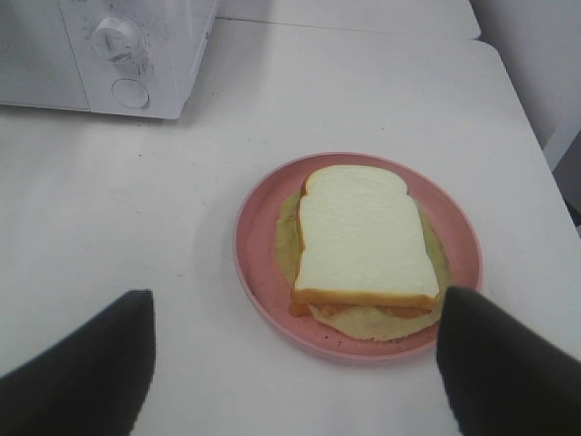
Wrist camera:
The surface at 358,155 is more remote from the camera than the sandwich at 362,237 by 8.5 cm.
